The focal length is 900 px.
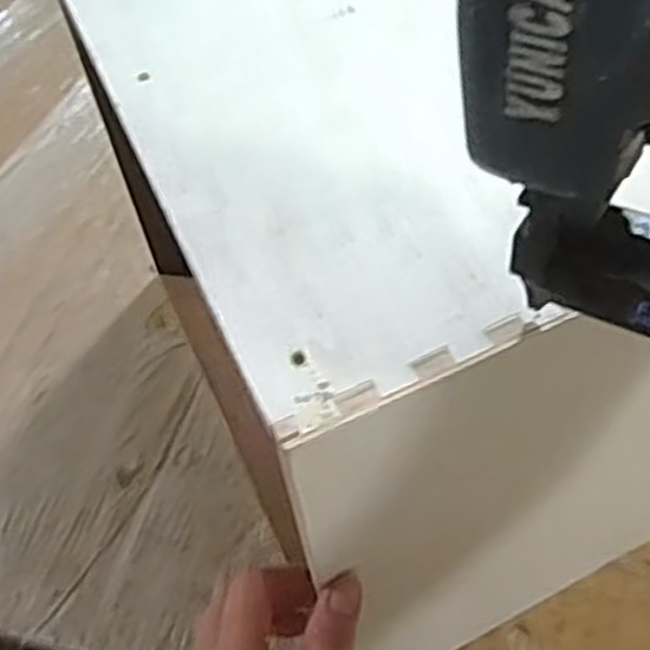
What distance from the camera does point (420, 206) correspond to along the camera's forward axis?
1.175ft

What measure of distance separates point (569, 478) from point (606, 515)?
0.118 feet

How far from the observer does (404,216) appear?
35.7 centimetres

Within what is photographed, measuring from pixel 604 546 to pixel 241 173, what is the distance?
395 millimetres

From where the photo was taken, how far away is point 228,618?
1.302 feet

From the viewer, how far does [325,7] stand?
1.477 feet

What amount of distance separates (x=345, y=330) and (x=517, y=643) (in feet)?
1.154

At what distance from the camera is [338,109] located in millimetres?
407

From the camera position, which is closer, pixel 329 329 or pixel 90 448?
pixel 329 329

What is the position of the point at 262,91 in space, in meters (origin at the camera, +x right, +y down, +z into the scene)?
(-0.029, -0.111, 0.419)

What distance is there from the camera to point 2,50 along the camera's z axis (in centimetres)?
104.3

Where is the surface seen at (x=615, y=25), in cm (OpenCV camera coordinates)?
(6.8, -7.0, 20.1)

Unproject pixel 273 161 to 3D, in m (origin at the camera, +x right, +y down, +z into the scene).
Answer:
(-0.022, -0.071, 0.387)

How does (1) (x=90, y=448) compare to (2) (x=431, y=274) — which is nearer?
(2) (x=431, y=274)

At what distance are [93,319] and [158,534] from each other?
225mm

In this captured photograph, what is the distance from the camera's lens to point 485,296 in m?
0.328

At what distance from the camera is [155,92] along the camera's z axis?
1.355 feet

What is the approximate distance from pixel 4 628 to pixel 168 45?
412 mm

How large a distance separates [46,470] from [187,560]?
131mm

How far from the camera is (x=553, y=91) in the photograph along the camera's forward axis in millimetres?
222
